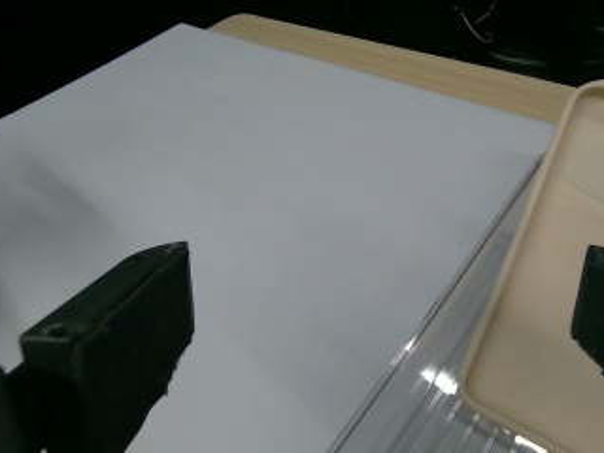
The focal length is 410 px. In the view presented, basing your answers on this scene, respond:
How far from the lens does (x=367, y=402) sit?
0.680ft

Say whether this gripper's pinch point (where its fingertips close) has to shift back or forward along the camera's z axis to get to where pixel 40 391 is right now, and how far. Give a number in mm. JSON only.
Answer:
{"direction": "back", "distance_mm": 52}

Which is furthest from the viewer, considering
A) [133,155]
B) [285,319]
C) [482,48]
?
[482,48]

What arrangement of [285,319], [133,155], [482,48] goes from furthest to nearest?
[482,48] > [133,155] > [285,319]

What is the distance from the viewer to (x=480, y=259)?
24.1 cm

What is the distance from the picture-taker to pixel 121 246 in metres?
0.33

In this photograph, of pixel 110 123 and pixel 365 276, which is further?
pixel 110 123

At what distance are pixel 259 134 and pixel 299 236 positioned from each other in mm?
131

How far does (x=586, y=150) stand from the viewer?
7.41 inches

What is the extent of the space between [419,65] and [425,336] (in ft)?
1.04

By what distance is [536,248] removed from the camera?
193 mm

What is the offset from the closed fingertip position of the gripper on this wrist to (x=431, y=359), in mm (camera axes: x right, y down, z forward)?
(49, 64, 101)

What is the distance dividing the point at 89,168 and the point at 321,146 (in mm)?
225

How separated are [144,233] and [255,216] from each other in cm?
9.0

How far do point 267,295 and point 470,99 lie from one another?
0.873 ft

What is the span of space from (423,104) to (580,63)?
1350mm

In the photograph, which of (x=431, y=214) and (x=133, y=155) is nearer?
(x=431, y=214)

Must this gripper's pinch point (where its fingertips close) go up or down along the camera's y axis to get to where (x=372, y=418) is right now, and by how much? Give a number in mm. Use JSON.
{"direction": "down", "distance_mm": 89}

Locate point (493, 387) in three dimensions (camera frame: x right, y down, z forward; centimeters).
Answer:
(9.4, 7.9, 19.3)

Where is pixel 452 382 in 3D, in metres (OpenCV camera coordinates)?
(0.076, 0.079, 0.202)

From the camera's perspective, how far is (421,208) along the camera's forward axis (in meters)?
0.28

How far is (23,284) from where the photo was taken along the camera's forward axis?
0.33 metres

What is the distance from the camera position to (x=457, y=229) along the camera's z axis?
0.26 m

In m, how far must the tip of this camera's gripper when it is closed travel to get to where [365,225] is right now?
0.17

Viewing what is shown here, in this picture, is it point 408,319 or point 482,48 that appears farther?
point 482,48

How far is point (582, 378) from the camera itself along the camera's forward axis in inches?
7.19

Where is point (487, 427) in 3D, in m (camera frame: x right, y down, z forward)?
(0.087, 0.094, 0.184)
